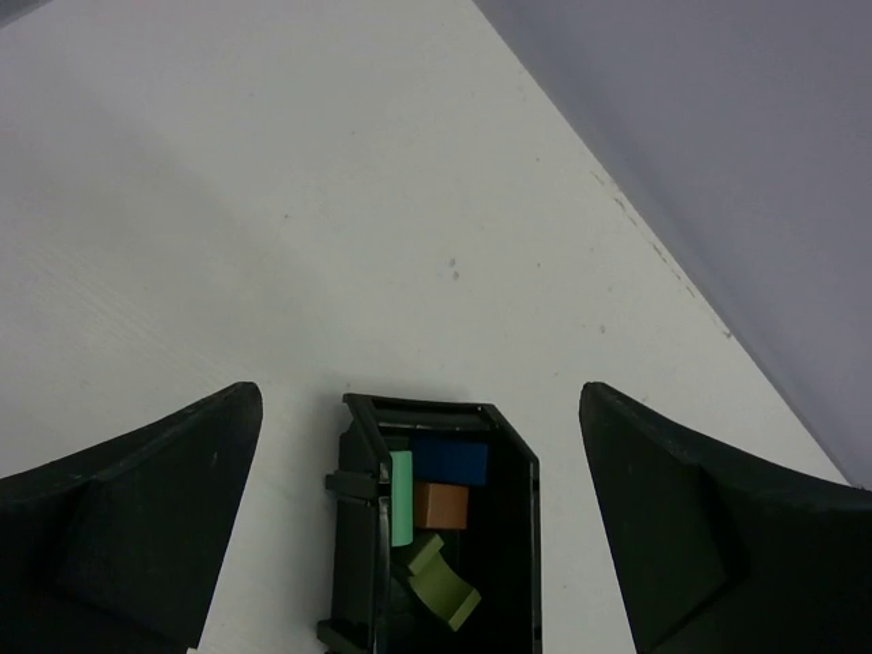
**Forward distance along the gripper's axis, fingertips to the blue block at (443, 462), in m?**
0.098

